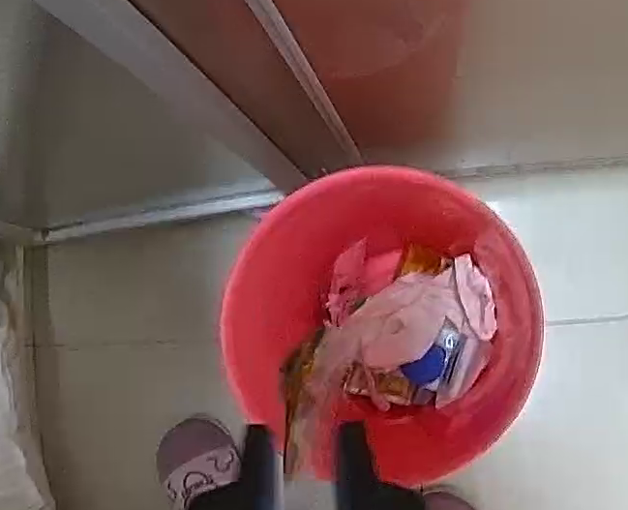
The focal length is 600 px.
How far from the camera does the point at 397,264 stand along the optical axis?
54.6cm

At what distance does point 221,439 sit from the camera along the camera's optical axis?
2.050 ft

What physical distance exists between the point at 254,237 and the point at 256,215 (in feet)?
0.84

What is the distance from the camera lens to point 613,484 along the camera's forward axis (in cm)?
52.9

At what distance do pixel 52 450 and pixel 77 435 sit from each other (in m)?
0.05

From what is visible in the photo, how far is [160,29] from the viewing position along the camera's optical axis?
250mm

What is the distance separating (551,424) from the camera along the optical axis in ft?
1.81

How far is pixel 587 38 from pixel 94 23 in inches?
9.71

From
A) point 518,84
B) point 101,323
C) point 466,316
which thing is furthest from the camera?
point 101,323

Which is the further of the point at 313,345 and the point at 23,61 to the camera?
the point at 313,345

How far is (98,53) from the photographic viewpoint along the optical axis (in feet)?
0.85

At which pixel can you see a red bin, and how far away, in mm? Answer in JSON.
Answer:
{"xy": [494, 434], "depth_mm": 352}

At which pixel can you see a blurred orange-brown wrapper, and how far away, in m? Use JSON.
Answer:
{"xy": [308, 395], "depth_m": 0.494}

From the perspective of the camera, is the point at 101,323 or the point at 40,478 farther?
the point at 101,323

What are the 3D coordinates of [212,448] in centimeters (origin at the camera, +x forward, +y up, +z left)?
(62.4, -21.3, 11.2)

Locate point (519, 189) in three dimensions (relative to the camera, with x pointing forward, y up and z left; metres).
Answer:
(0.584, 0.069, -0.211)

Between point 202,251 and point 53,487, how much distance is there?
0.36m

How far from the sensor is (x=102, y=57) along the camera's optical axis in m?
0.27

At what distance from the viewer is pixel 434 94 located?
366 mm
